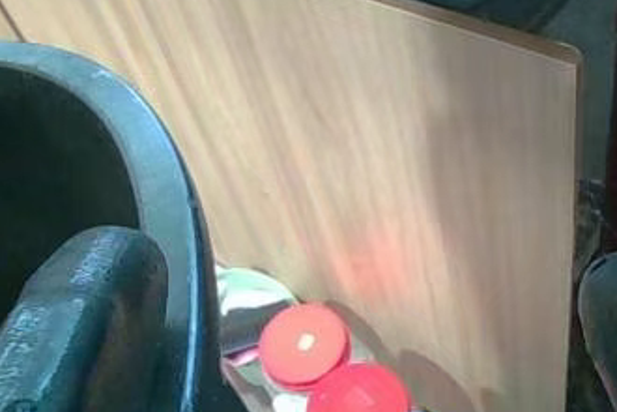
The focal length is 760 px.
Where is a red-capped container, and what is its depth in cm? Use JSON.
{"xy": [303, 343], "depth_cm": 88.2}
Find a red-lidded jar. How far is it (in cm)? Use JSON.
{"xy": [358, 407], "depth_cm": 80.7}
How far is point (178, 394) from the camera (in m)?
0.090
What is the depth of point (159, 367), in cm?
9.5
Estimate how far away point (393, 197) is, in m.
0.654
